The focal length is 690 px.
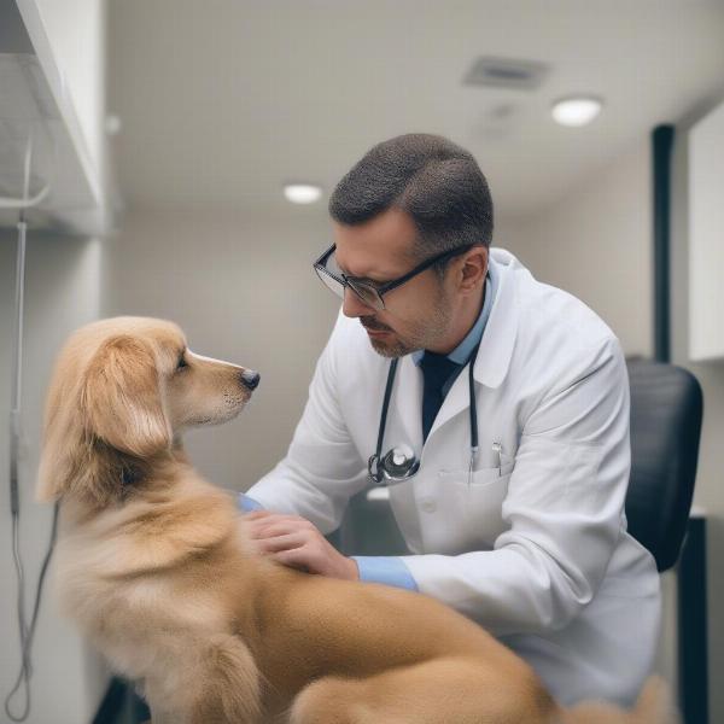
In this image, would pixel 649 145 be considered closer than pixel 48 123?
No

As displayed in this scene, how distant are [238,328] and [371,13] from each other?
622 mm

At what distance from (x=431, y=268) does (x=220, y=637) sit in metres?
0.49

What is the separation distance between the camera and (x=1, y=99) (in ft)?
2.44

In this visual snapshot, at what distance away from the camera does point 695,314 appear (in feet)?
4.12

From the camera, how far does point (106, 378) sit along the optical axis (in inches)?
28.4

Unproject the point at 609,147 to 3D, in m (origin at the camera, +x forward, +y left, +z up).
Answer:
(1.21, -0.43, 0.37)

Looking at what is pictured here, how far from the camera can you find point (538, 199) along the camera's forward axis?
41.8 inches

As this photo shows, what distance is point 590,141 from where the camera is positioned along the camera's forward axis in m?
1.21

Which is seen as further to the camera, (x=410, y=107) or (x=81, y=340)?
(x=410, y=107)

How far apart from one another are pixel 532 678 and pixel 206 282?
647mm

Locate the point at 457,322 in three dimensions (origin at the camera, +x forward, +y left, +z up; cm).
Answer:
(93, -13, 5)

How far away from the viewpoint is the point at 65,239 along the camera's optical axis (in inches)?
36.4

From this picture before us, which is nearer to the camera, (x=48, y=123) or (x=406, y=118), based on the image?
(x=48, y=123)

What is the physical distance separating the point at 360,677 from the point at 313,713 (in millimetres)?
59

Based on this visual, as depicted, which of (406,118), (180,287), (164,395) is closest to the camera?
(164,395)

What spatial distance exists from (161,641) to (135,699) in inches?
6.2

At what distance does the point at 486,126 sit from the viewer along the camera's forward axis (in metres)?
1.20

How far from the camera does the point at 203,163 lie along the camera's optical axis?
3.46 feet

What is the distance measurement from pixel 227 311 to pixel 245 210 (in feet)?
0.55

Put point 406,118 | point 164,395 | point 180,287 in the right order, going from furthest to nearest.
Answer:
point 406,118 > point 180,287 > point 164,395

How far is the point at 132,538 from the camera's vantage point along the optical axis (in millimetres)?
750

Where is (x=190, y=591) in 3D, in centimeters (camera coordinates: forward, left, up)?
(72, 18, -24)
